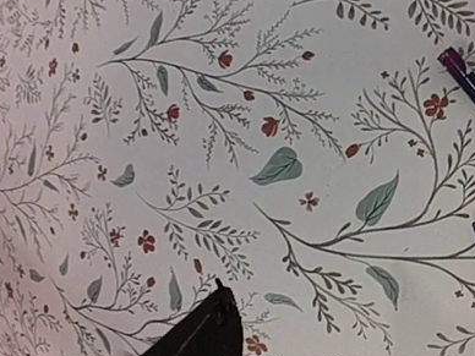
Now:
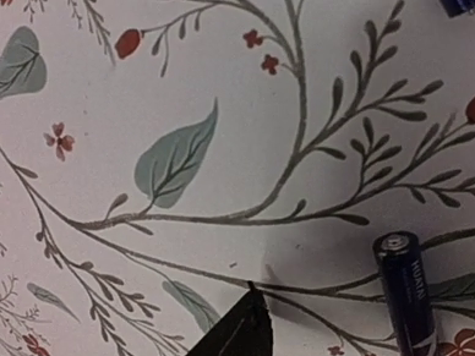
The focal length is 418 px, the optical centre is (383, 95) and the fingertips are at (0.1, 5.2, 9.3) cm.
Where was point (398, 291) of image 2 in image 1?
out of view
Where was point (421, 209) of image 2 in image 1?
out of view
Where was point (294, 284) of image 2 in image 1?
[436, 254]
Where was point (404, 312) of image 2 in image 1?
out of view
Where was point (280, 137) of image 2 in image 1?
[427, 183]
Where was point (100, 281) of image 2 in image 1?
[325, 278]
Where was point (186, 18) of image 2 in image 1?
[381, 137]
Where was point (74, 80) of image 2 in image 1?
[320, 170]
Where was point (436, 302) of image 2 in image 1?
out of view
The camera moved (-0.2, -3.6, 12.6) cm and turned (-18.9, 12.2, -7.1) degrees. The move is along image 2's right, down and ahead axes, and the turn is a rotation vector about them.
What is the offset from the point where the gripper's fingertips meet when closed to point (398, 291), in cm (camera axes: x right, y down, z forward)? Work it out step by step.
In image 1: out of view, so can't triangulate
Depth by eye ~ 8.5 cm
Right of the camera ~ 0.3 cm
Down from the camera ~ 4.3 cm
From the fingertips = (right, down, depth) - fingertips = (0.3, 4.3, 8.5) - (0.1, 5.2, 9.3) = (0.2, -0.9, -0.8) cm
Would closing now pinch that exact spot? maybe
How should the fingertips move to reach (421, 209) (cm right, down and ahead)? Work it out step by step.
In image 1: out of view, so can't triangulate
Depth by eye ~ 9.2 cm
Right of the camera = (x - centre x) * depth / focal length = (421 - 383) * 9.2 / 418 = 0.8 cm
Down from the camera = (y - centre y) * depth / focal length = (209 - 95) * 9.2 / 418 = 2.5 cm
From the fingertips = (right, down, depth) - fingertips = (0.8, 2.5, 9.2) - (0.1, 5.2, 9.3) = (0.7, -2.7, -0.1) cm
Would closing now pinch that exact spot? no
